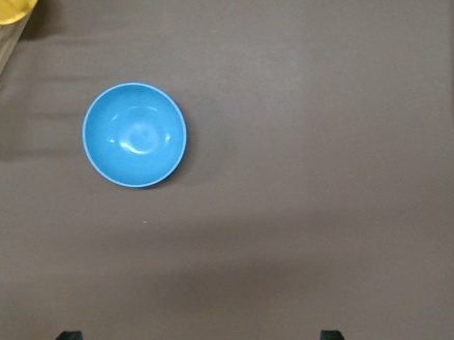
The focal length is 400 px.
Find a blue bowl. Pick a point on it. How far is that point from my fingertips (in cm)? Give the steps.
Where the fingertips would meet: at (202, 339), depth ≈ 16.4 cm
Blue bowl: at (133, 129), depth ≈ 55.3 cm
Forward = object depth − fingertip depth = 55.3 − 16.4 = 38.9 cm
Right of the fingertips ≈ -11.9 cm
Down from the fingertips ≈ -14.3 cm
Total distance = √(forward² + right² + down²) = √(38.9² + (-11.9)² + (-14.3)²) = 43.1 cm
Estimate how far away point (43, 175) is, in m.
0.572
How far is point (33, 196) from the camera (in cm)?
57.5
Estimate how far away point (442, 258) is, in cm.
58.7
